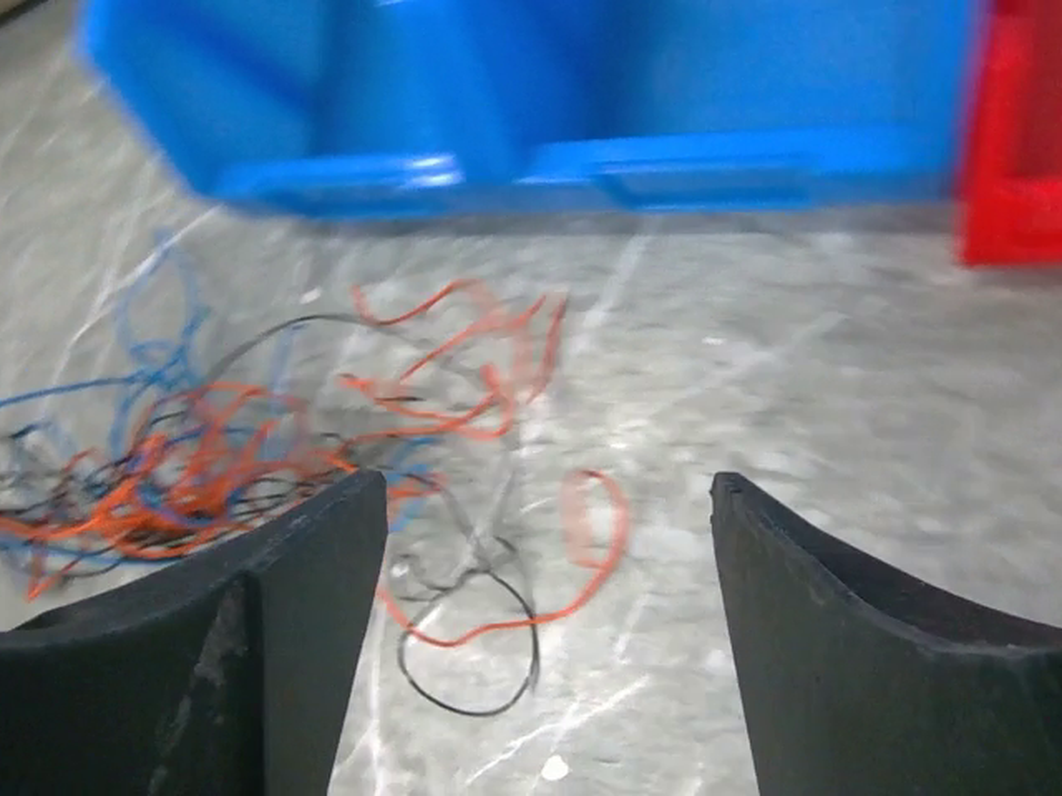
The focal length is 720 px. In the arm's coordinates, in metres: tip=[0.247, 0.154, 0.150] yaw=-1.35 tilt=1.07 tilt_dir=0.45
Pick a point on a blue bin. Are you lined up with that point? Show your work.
Blue bin: at (327, 108)
Where the gripper would land, going straight down: (698, 493)
Gap right in the picture ≈ -0.181 m
Gap up in the picture ≈ 0.195 m
Picture right, in the arm's axes = (cos(yaw), sin(yaw)) = (cos(-1.35), sin(-1.35)) = (0.219, -0.976)
Picture up, in the arm's axes = (-sin(yaw), cos(yaw)) = (0.976, 0.219)
Move = gap right · picture right + gap up · picture up = -0.181 · (0.219, -0.976) + 0.195 · (0.976, 0.219) = (0.151, 0.219) m
Goal = tip + move = (0.247, 0.154) + (0.151, 0.219) = (0.398, 0.373) m
Distance to move = √(0.151² + 0.219²) = 0.266 m
Lined up (within 0.02 m)? 0.266 ≥ 0.02, so no
